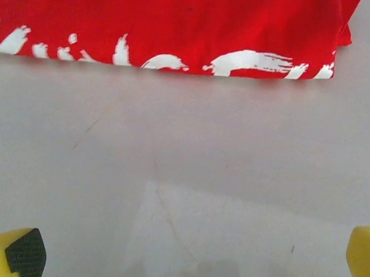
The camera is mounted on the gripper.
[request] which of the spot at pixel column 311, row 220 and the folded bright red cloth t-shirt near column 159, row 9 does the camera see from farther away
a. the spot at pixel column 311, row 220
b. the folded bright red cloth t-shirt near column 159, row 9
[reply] b
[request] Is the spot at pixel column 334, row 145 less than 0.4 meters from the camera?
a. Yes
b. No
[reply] a
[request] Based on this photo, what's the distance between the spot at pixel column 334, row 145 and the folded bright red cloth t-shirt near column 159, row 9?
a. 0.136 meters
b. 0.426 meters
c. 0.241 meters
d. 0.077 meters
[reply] a
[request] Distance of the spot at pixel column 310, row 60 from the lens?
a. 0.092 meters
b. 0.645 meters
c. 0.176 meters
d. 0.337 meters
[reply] c
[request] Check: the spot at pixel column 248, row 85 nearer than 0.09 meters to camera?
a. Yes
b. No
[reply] b
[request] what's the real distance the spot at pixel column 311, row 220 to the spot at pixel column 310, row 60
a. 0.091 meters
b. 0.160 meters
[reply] a
